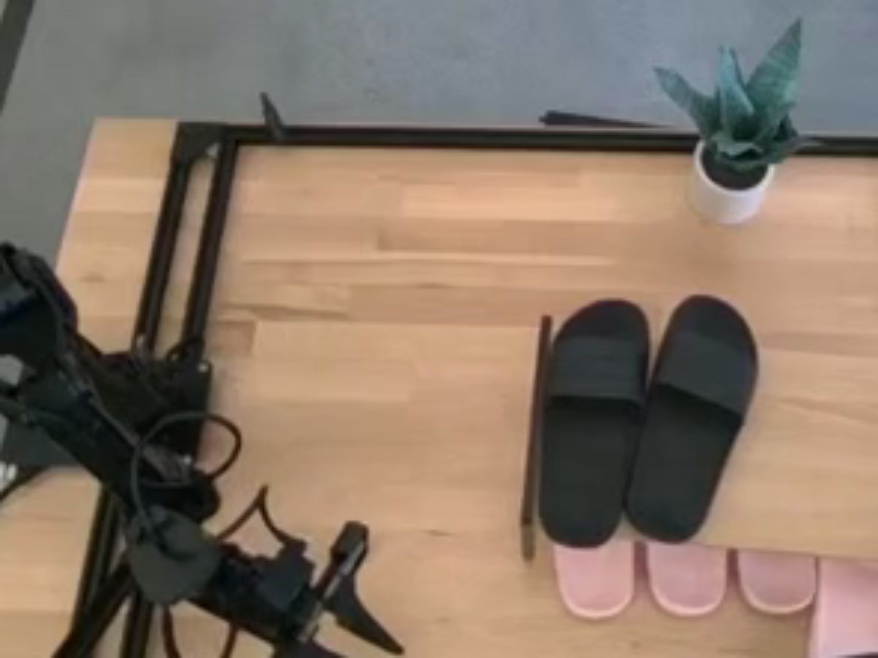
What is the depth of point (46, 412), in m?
0.687
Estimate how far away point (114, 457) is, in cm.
74.8
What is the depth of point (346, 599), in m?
0.798
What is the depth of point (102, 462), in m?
0.745
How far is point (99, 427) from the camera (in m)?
0.723
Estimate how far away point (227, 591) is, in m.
0.788
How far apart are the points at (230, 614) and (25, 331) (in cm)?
28.1
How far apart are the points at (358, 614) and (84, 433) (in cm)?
26.6
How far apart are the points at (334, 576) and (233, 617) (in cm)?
8.8
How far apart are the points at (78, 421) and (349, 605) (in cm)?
26.5
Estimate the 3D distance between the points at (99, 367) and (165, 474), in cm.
11.7
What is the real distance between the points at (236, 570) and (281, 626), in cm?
6.4
